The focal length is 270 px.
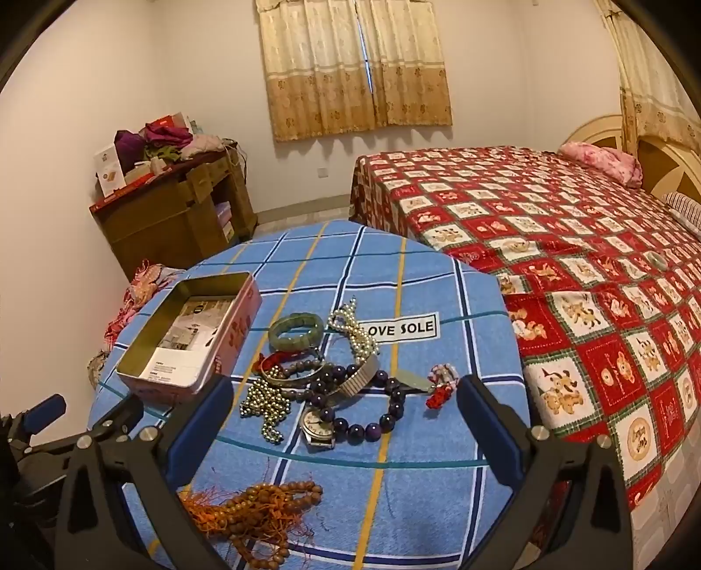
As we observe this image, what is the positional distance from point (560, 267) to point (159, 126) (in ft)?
6.36

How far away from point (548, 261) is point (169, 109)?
2649mm

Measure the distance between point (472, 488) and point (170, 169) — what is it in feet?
4.58

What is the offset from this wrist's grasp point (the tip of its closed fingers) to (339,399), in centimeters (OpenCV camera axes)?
(-0.3, 5.2, 9.8)

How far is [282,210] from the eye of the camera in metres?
2.29

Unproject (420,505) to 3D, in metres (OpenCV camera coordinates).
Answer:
(0.055, 0.145, 0.142)

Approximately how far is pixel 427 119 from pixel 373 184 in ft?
4.84

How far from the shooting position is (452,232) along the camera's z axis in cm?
47.5

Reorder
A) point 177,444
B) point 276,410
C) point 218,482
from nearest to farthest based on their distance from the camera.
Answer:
point 177,444 → point 218,482 → point 276,410

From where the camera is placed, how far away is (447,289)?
308mm

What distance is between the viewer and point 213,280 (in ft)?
1.25

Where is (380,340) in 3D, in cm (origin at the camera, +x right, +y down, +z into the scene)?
(4.2, 4.5, 28.8)

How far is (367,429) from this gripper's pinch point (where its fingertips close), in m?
0.10

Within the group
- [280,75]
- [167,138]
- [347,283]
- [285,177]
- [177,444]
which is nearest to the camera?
[177,444]

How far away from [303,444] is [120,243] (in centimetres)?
151.8

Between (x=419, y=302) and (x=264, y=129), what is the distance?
2171 mm

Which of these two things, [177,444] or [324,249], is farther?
[324,249]

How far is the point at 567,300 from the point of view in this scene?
0.27 metres

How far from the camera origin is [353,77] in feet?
5.13

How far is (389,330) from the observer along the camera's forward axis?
296 millimetres

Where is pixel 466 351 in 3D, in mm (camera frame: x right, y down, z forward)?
(121, 51, 240)

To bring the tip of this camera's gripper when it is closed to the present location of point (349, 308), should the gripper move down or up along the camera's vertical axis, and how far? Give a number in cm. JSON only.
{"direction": "up", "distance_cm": 2.6}

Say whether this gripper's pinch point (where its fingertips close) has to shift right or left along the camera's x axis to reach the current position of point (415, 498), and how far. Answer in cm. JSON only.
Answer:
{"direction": "right", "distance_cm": 5.1}

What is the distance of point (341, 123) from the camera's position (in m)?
1.80

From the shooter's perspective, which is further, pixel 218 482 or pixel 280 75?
pixel 280 75

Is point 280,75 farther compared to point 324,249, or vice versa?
point 280,75

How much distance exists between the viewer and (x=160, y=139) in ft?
3.54
